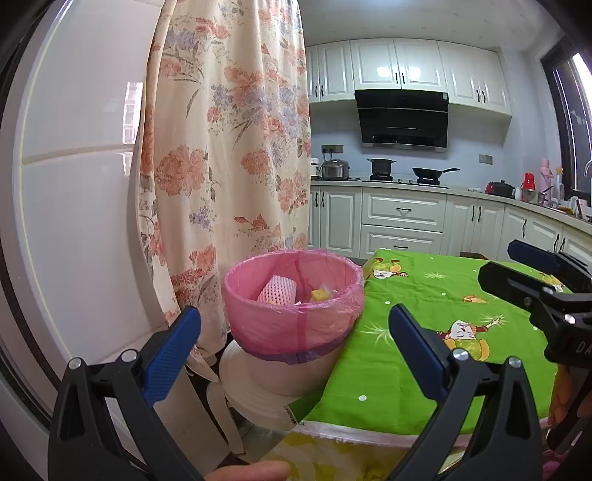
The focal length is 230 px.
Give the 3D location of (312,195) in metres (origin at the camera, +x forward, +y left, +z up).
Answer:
(2.061, -0.159, 0.445)

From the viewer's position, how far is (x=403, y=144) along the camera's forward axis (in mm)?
2015

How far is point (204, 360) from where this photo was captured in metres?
0.378

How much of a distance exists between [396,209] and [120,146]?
1886mm

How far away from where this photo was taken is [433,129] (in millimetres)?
1692

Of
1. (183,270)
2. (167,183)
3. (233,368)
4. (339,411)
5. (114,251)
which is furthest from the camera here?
(233,368)

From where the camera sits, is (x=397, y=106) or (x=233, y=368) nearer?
(x=233, y=368)

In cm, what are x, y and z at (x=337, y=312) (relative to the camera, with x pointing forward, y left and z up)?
(28.8, -5.6, -9.0)

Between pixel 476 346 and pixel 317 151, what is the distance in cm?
254.1

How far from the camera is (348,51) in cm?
164.7

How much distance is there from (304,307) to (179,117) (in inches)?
14.76

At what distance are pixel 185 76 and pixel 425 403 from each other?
634 millimetres

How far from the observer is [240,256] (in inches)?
22.50

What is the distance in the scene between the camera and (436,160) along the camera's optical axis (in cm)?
189.7

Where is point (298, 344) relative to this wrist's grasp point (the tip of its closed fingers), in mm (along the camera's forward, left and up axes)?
(165, -5, -105)

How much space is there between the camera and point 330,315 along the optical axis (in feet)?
0.938

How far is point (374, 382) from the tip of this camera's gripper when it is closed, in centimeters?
20.8

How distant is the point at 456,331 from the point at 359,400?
0.218 metres

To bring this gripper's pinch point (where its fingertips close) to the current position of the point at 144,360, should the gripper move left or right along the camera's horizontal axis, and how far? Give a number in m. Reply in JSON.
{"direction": "left", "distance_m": 0.056}

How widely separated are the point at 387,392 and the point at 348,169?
228.2 cm

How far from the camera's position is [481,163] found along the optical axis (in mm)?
1662

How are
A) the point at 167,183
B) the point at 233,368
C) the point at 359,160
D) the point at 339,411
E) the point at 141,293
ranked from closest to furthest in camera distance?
the point at 339,411 → the point at 141,293 → the point at 167,183 → the point at 233,368 → the point at 359,160

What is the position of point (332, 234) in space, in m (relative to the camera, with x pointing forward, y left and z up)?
(2.076, -0.346, 0.082)

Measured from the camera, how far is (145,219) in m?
0.286

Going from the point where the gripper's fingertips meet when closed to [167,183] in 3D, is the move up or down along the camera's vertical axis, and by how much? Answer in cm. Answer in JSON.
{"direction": "up", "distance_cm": 13.7}

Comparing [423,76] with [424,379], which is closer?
[424,379]
